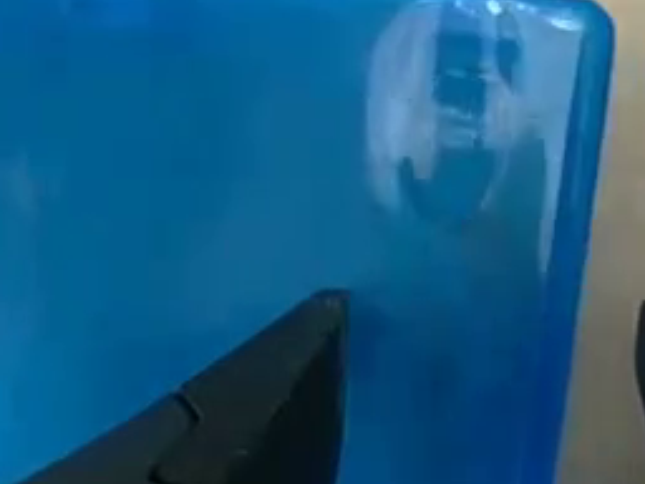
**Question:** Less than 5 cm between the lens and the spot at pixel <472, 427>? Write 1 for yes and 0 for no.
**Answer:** 0

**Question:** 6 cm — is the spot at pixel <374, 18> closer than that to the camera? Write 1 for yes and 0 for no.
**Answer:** 0

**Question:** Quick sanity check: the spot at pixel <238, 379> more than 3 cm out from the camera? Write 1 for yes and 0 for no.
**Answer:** 1

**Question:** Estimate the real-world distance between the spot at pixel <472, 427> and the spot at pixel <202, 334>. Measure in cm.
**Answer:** 3.9

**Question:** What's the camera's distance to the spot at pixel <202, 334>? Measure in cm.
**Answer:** 11.5

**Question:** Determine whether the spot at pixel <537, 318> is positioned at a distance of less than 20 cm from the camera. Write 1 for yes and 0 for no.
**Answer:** 1

